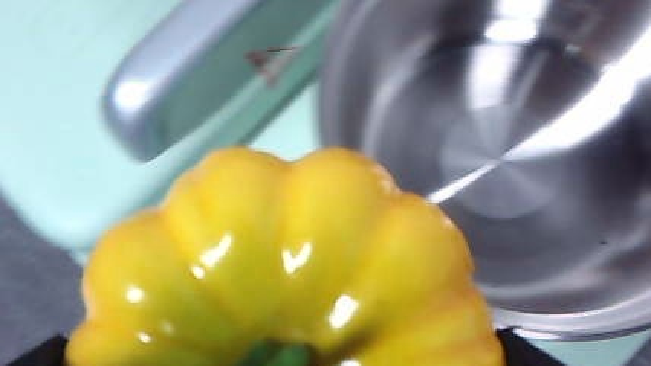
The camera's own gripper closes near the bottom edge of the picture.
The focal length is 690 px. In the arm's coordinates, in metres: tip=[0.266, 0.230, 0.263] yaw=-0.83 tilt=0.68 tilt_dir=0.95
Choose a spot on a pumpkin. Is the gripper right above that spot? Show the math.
Pumpkin: pixel (289, 353)
Spot straight below the gripper: (284, 356)
Error right in the picture ≈ 0.005 m
Error up in the picture ≈ 0.000 m
Picture right, in the arm's axes = (cos(yaw), sin(yaw)) = (cos(-0.83), sin(-0.83)) = (0.675, -0.738)
Picture up, in the arm's axes = (-sin(yaw), cos(yaw)) = (0.738, 0.675)
Move = error right × picture right + error up × picture up = 0.005 × (0.675, -0.738) + 0.000 × (0.738, 0.675) = (0.003, -0.004) m
New position = tip + move = (0.266, 0.230) + (0.003, -0.004) = (0.269, 0.226) m
Distance to move = √(0.003² + (-0.004)²) = 0.005 m
Lined up (within 0.02 m)? 0.005 < 0.02, so yes
